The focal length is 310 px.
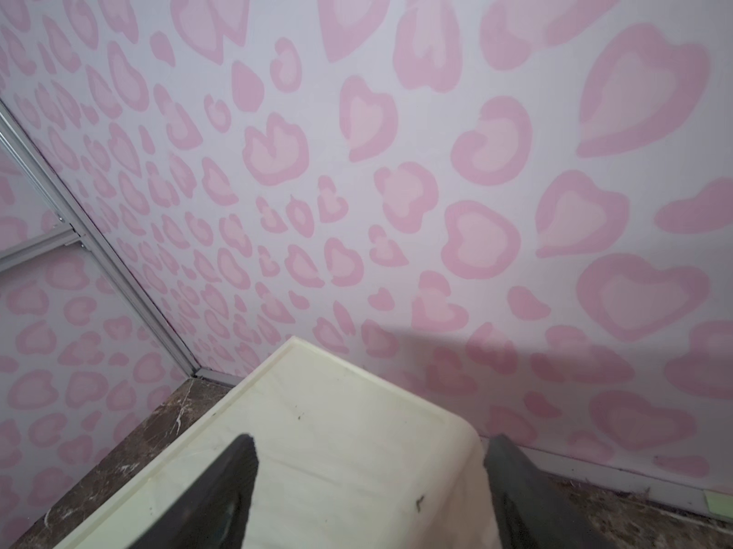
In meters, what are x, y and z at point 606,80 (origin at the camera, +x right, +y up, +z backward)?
(0.143, 0.107, -0.182)

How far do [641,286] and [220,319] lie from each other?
63.6cm

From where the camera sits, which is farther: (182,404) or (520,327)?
(182,404)

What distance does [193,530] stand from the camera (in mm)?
63

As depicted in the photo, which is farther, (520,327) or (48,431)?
(48,431)

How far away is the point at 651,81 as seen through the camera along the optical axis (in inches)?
6.81

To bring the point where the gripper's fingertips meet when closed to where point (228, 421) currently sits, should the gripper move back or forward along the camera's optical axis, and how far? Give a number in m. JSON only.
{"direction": "forward", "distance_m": 0.167}

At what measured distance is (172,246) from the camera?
56.4 cm

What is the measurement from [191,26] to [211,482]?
397 millimetres

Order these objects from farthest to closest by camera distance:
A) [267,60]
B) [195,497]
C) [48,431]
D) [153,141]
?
[48,431] > [153,141] > [267,60] > [195,497]

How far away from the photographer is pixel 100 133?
494 millimetres

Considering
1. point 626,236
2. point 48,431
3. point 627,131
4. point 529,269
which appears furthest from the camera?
point 48,431

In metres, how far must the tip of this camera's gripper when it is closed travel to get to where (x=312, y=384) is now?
0.186

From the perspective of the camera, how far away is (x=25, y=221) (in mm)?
615

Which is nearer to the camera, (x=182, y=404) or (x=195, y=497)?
(x=195, y=497)

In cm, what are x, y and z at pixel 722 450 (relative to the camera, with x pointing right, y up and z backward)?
(30.0, -13.9, -25.6)

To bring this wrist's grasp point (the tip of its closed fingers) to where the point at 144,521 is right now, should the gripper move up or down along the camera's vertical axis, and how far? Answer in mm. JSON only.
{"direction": "down", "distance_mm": 112}

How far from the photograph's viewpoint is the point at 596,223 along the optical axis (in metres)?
0.220

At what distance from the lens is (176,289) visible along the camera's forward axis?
651mm

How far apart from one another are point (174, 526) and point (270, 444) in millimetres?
196

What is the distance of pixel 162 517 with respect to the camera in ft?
0.210

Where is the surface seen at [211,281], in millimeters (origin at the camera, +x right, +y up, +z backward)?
(-279, -12, -558)

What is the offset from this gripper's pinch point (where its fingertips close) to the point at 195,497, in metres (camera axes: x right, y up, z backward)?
(-0.040, 0.005, 0.026)

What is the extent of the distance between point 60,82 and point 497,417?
0.773 metres

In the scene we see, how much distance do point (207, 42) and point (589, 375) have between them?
0.480 metres

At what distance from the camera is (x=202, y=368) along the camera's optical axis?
81.2cm

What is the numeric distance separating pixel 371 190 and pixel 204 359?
698mm
